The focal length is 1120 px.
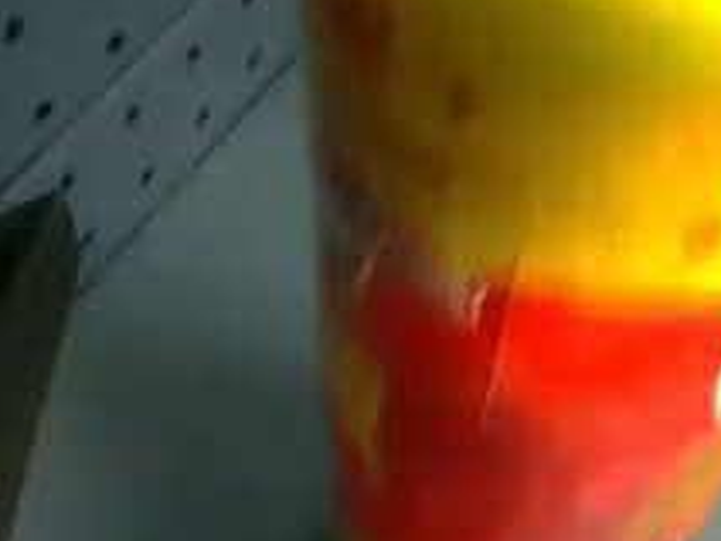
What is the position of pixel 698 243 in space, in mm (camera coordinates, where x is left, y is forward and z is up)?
(-30, 98, 2)

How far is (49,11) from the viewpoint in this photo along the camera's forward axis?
0.25 m

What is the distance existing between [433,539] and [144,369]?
0.14 meters

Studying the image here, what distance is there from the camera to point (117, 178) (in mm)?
301

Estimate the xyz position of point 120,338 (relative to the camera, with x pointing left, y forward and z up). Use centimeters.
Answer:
(6.3, 30.1, -1.9)

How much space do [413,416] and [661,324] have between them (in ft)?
0.14

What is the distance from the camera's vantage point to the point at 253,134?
34.2cm

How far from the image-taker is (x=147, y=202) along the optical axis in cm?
31.7

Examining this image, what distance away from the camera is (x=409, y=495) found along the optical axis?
16.0 centimetres

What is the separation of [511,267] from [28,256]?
0.05m

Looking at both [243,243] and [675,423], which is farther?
[243,243]

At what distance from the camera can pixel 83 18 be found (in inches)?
10.35

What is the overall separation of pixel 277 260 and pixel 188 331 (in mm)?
32

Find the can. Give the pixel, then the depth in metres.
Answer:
(535, 440), 0.133 metres

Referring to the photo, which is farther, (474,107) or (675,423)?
(675,423)

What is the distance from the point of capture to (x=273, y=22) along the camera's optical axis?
0.34 m

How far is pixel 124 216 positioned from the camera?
310 mm
